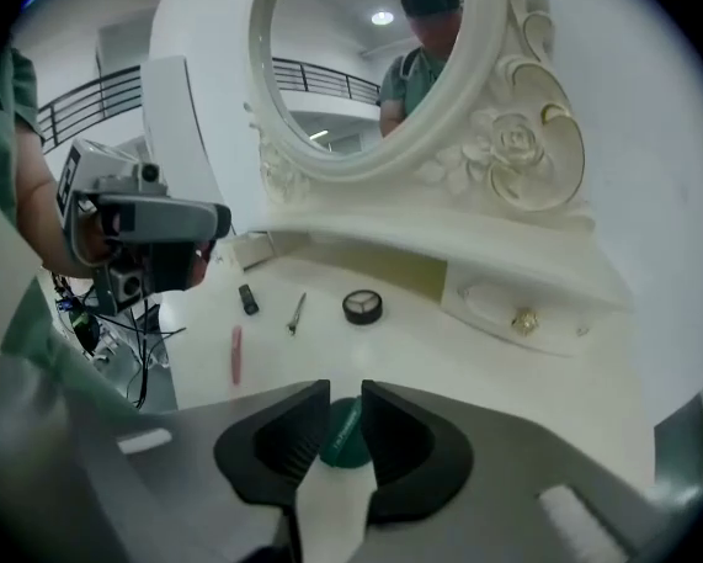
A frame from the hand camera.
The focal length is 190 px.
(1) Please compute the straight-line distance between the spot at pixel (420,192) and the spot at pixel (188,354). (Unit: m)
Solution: 0.415 meters
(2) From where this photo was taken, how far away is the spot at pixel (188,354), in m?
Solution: 0.205 meters
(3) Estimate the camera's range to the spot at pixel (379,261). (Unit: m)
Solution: 0.336 meters
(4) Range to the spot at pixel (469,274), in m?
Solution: 0.163 meters
